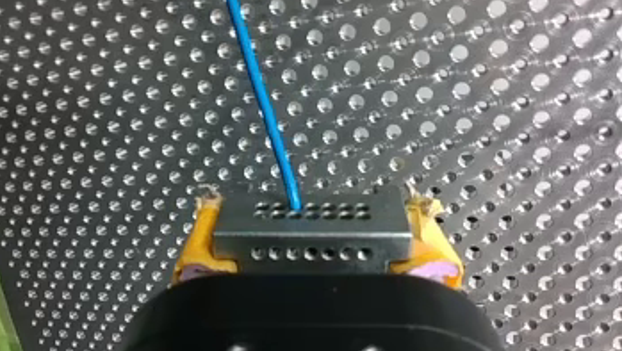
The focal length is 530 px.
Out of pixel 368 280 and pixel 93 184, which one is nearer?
pixel 368 280

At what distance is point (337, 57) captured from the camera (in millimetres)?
320

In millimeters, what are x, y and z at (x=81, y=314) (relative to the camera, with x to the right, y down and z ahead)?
(-199, 120, 463)

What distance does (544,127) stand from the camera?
0.954 feet

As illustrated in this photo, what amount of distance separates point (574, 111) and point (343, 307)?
24.8cm

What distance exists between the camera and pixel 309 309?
8.1 cm

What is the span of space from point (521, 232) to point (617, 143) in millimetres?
70

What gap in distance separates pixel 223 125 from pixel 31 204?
0.197 meters

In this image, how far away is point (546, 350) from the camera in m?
0.329

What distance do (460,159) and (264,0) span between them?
0.489ft

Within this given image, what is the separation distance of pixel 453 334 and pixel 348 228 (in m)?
0.038

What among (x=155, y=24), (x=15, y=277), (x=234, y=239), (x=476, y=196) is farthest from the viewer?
(x=15, y=277)

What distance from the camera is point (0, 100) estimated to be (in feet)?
1.357

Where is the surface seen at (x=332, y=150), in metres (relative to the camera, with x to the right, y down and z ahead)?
(0.013, -0.016, 0.338)

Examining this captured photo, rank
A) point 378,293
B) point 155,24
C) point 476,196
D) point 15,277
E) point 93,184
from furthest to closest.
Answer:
point 15,277, point 93,184, point 155,24, point 476,196, point 378,293

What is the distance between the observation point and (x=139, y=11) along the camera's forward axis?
0.353 m

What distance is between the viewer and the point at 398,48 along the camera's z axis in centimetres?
30.7

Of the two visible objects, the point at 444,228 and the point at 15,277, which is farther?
the point at 15,277

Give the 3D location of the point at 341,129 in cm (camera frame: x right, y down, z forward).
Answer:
(1.9, -2.9, 33.2)

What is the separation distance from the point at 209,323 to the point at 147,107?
1.057 ft

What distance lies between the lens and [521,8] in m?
0.282

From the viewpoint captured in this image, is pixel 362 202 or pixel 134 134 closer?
pixel 362 202

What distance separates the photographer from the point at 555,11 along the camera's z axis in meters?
0.276
